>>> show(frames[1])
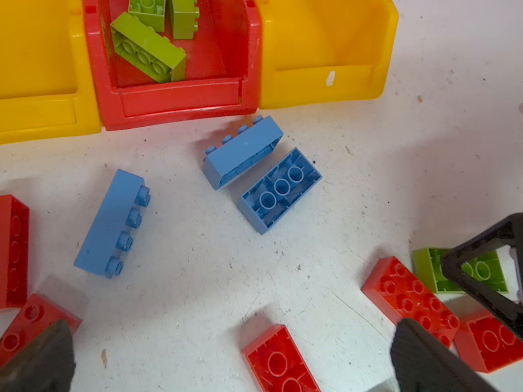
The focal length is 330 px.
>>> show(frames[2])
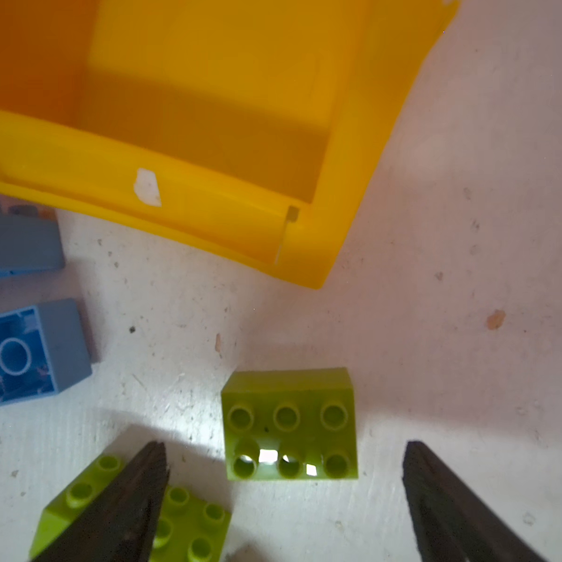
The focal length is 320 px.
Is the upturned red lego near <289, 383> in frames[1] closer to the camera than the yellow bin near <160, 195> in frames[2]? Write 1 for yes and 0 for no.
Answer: 0
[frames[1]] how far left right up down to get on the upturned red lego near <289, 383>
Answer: Right by 0.037 meters, then down by 0.128 meters.
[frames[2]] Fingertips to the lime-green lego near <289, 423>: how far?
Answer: 0.018 meters.
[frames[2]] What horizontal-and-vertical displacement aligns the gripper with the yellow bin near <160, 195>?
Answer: Left by 0.032 meters, then up by 0.068 meters.
